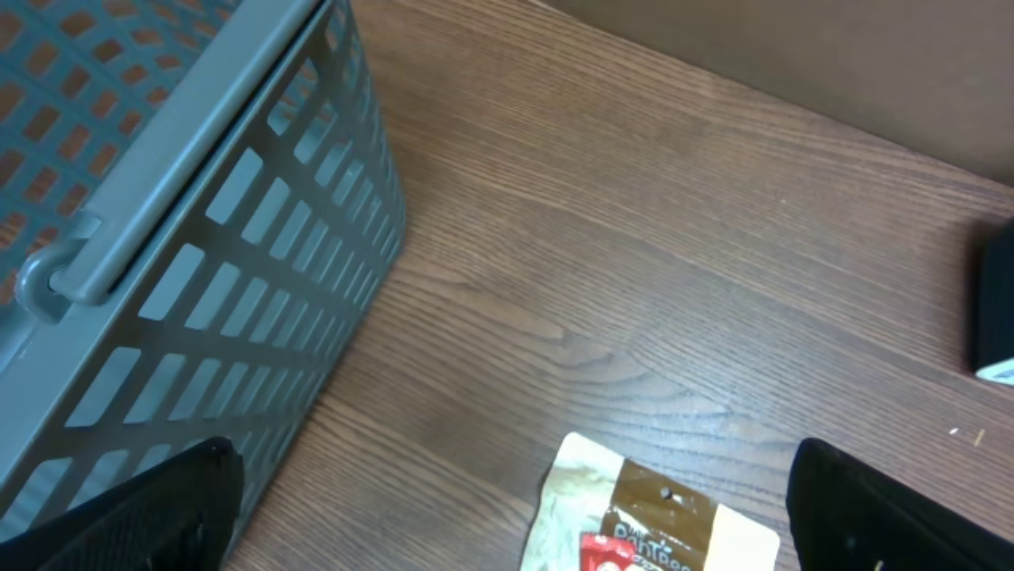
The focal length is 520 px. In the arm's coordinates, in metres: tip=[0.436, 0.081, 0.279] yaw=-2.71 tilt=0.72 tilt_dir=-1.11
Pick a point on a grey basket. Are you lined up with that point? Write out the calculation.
Grey basket: pixel (198, 287)
Where the gripper would land, going straight down: (514, 438)
Error right in the picture ≈ -0.113 m
Error up in the picture ≈ 0.054 m
Picture right, in the arm's axes = (cos(yaw), sin(yaw)) = (cos(-2.71), sin(-2.71)) = (-0.908, -0.418)
Picture up, in the arm's axes = (-sin(yaw), cos(yaw)) = (0.418, -0.908)
Move = error right × picture right + error up × picture up = -0.113 × (-0.908, -0.418) + 0.054 × (0.418, -0.908) = (0.125, -0.002) m
Target = tip + move = (0.436, 0.081) + (0.125, -0.002) = (0.561, 0.079) m
Distance to move = √(0.125² + (-0.002)²) = 0.125 m
Lined up (within 0.02 m)? 0.125 ≥ 0.02, so no
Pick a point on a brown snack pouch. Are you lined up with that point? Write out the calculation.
Brown snack pouch: pixel (610, 498)
Where the gripper would land, going straight down: (514, 438)
Error right in the picture ≈ 0.065 m
Error up in the picture ≈ -0.039 m
Picture right, in the arm's axes = (cos(yaw), sin(yaw)) = (cos(-2.71), sin(-2.71)) = (-0.908, -0.418)
Picture up, in the arm's axes = (-sin(yaw), cos(yaw)) = (0.418, -0.908)
Move = error right × picture right + error up × picture up = 0.065 × (-0.908, -0.418) + (-0.039) × (0.418, -0.908) = (-0.075, 0.008) m
Target = tip + move = (0.436, 0.081) + (-0.075, 0.008) = (0.361, 0.089) m
Distance to move = √((-0.075)² + 0.008²) = 0.075 m
Lined up (within 0.02 m)? 0.075 ≥ 0.02, so no
